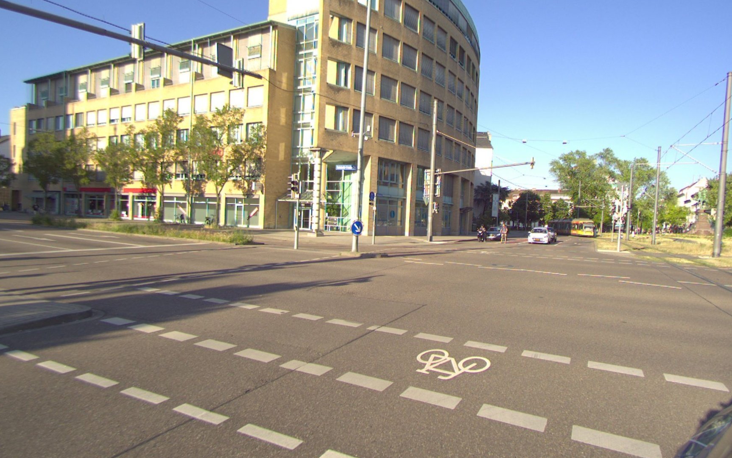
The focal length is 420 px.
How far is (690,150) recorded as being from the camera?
1062 inches

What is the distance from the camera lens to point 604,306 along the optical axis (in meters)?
7.88

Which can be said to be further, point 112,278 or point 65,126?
point 65,126

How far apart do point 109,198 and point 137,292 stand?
55753 millimetres

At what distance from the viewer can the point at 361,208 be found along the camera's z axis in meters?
38.2

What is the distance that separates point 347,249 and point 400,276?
28.7 ft

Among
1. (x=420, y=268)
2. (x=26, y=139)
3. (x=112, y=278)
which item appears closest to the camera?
(x=112, y=278)

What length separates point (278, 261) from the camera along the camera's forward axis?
13.9 m

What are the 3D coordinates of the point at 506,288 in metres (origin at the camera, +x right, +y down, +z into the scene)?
(3.27, 1.32, 9.79)

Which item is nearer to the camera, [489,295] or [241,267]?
[489,295]

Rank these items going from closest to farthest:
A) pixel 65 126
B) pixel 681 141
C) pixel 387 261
pixel 387 261 → pixel 681 141 → pixel 65 126

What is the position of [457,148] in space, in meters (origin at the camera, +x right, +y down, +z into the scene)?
(10.57, -8.85, 48.48)

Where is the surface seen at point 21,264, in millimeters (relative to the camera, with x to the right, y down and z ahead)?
(-9711, 951, 11820)

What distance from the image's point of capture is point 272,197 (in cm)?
4254

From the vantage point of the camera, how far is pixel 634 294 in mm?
9439

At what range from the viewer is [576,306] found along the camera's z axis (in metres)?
7.82

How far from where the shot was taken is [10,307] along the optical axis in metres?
6.42

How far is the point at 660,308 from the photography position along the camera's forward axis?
311 inches

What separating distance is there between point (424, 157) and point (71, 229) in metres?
29.6

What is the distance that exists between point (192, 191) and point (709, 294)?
46.5 meters

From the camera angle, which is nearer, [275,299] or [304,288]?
[275,299]

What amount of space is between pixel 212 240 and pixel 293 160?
25.2 metres

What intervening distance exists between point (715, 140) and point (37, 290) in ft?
112
